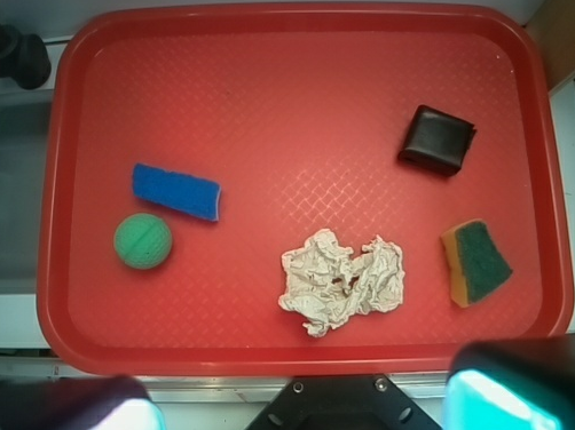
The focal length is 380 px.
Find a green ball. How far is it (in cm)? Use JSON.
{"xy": [143, 241], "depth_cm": 25.8}
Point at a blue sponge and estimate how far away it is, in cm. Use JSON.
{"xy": [175, 192], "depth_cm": 28.8}
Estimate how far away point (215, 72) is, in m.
0.315
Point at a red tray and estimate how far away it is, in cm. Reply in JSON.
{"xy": [304, 18], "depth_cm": 31.5}
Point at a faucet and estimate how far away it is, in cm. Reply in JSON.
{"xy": [0, 47], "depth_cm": 28.5}
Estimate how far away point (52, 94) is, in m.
0.312
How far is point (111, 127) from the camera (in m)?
0.307
